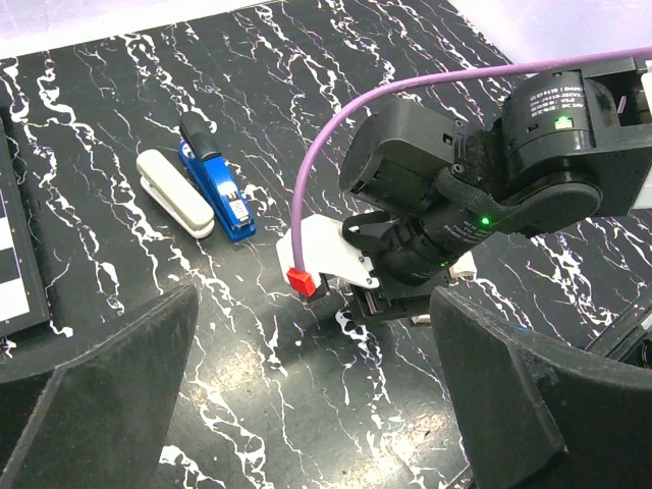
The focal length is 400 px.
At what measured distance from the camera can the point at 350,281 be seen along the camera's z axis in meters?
0.31

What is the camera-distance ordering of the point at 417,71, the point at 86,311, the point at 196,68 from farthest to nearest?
the point at 417,71
the point at 196,68
the point at 86,311

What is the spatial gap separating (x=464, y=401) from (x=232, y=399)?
312 millimetres

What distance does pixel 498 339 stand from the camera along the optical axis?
9.5 cm

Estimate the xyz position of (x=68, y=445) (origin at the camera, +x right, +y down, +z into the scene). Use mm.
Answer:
(-46, 37, 73)

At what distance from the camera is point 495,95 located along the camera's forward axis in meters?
0.68

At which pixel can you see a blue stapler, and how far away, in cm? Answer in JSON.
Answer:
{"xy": [216, 187], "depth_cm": 43.6}

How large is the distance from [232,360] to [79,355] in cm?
33.3

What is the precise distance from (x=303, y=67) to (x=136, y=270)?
395 millimetres

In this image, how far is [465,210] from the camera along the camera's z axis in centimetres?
26.2

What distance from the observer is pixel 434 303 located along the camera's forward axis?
0.15 m

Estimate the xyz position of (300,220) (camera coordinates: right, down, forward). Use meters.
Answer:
(-0.013, -0.019, 0.278)

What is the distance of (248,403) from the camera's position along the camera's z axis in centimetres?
38.5

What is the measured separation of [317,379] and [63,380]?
1.175ft

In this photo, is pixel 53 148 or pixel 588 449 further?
pixel 53 148

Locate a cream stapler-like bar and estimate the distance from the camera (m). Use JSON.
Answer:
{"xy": [175, 195], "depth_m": 0.421}

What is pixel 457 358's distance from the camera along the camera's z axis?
4.78 inches

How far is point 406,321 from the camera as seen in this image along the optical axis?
458mm

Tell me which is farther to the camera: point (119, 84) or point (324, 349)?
point (119, 84)
